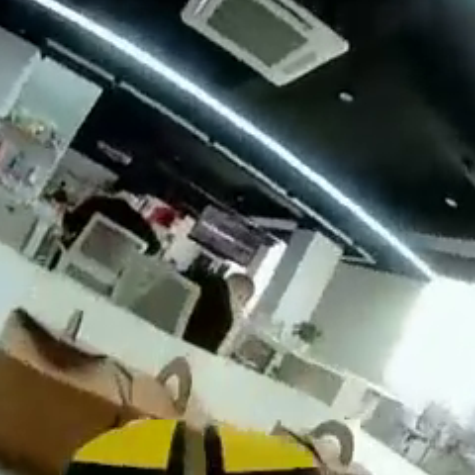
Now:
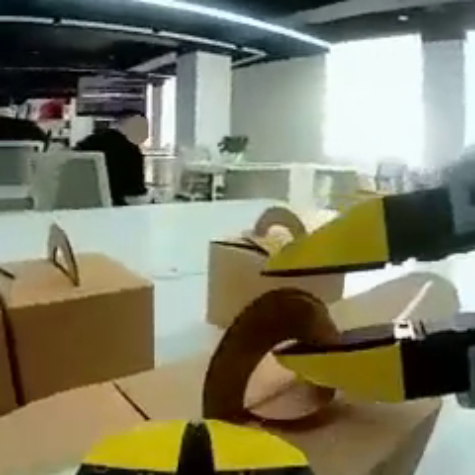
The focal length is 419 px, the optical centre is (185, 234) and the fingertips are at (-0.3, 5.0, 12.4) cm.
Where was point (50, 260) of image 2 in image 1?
[159, 380]
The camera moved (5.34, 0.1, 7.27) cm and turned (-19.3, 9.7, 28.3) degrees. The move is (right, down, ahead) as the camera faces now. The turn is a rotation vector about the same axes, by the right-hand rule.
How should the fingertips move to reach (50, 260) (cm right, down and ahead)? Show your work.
Match in image 1: (159, 380)
Lens distortion: too large to triangulate
Estimated depth: about 31.0 cm
Right of the camera: about -10.4 cm
Down from the camera: about 2.0 cm
From the fingertips = (right, down, depth) - fingertips = (-10.4, 2.0, 31.0) - (-0.3, 5.0, 12.4) = (-10.1, -3.0, 18.6) cm
Between the fingers? no
